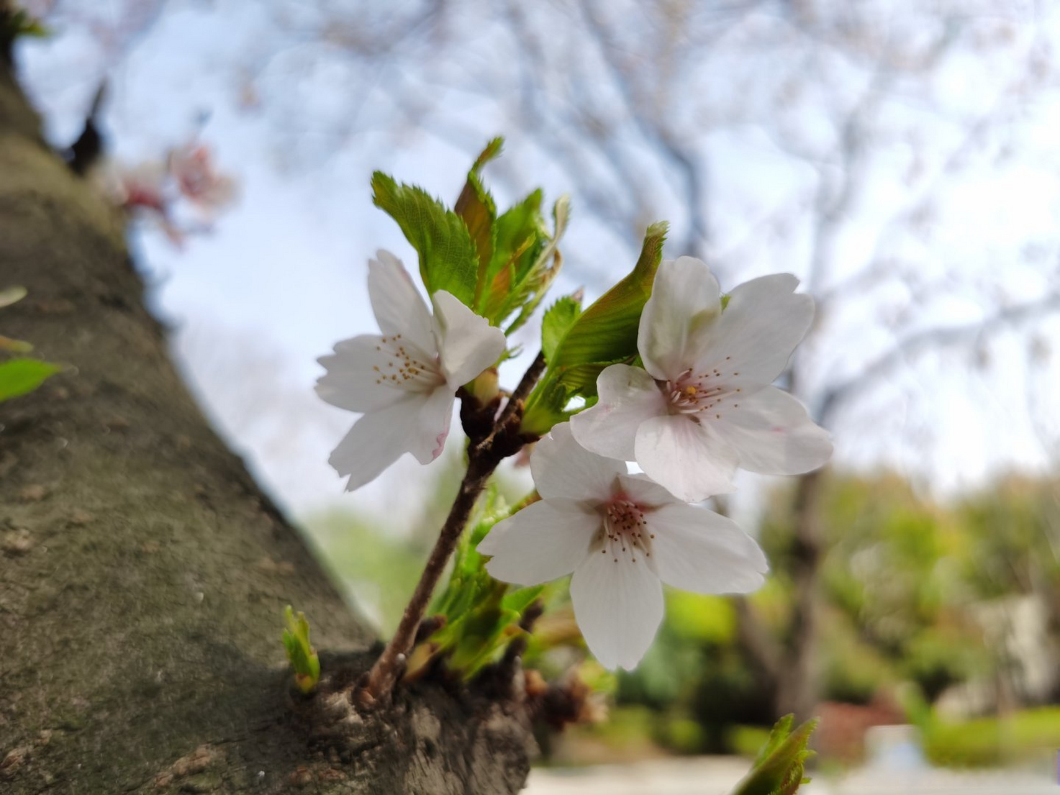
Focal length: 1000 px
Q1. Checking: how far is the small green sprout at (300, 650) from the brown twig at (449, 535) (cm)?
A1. approx. 2.6 cm

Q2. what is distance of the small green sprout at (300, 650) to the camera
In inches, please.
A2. approx. 5.5 in

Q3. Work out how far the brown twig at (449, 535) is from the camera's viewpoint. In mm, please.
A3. approx. 139 mm

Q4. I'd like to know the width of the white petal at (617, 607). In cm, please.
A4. approx. 1.2 cm

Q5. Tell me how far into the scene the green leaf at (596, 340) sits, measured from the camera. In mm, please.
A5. approx. 135 mm

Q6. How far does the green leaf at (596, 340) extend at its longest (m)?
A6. approx. 0.034 m

